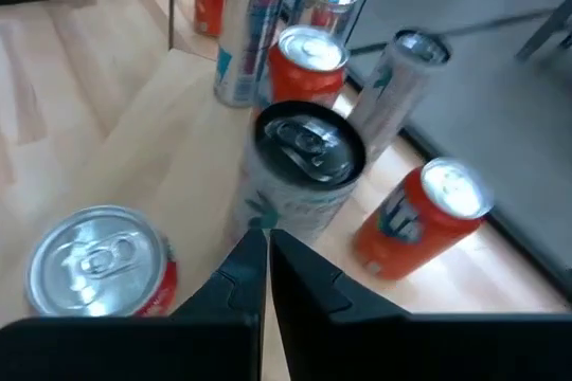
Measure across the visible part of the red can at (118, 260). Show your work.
Actual size ≈ 5.9 cm
Endpoints: (30, 260), (173, 260)
Apparent size = 173 - 30 = 143 px
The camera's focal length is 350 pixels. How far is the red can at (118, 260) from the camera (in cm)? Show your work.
Depth = focal length * actual size / apparent size = 350 * 5.9 / 143 = 14.4 cm
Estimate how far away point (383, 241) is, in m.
0.30
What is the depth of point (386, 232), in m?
0.30
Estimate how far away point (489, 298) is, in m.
0.35
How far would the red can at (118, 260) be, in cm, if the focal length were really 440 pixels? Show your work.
Depth = focal length * actual size / apparent size = 440 * 5.9 / 143 = 18.2 cm
